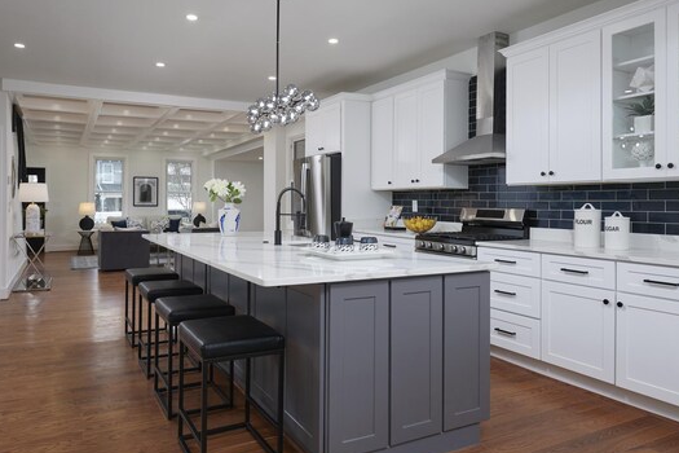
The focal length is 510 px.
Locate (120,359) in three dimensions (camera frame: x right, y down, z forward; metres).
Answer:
(-1.61, 0.97, 3.72)

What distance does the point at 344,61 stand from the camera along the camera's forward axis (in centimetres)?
525

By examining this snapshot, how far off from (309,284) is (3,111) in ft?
18.5

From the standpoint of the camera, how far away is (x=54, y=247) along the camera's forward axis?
1182cm

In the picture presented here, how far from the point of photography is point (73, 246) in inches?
477

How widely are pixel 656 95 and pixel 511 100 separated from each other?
1.11 m

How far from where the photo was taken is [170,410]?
8.85 ft

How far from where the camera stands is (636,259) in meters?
2.82

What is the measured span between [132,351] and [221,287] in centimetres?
101

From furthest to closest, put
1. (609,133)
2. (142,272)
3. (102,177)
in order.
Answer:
(102,177) → (142,272) → (609,133)

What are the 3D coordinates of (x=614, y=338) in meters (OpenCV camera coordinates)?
(1.57, 0.64, 2.97)

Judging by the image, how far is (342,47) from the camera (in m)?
4.75

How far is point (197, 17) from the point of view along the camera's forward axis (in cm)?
394

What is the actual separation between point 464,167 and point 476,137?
0.54m

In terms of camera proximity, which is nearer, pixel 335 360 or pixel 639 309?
pixel 335 360

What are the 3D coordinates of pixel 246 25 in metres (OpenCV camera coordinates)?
(-0.77, -1.67, 4.13)

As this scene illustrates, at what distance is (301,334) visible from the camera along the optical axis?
225 centimetres

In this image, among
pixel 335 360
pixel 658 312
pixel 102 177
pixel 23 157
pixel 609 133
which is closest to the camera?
pixel 335 360

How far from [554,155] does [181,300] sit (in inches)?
107

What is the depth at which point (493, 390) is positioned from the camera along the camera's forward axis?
3.20 meters

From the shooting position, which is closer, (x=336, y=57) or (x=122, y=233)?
(x=336, y=57)

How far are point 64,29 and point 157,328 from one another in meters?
2.81

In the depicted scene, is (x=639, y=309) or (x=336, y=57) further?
(x=336, y=57)
